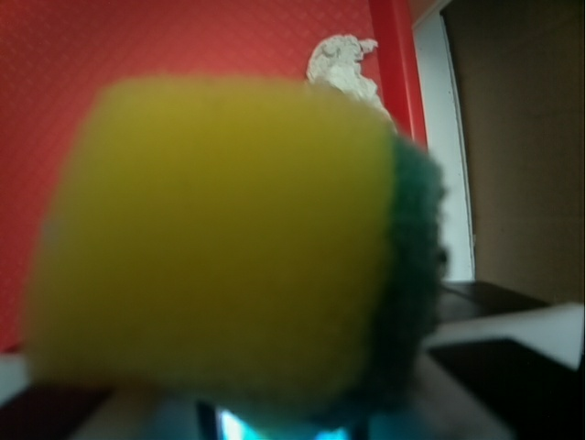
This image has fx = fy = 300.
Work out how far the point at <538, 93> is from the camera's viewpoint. Roughly 15.2 centimeters.
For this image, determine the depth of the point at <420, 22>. It's roughly 17.0 centimeters from the lens.
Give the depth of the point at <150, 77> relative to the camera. Around 16.6 centimeters.
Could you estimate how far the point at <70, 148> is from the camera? The point at <70, 148> sits about 16.2 centimeters away.
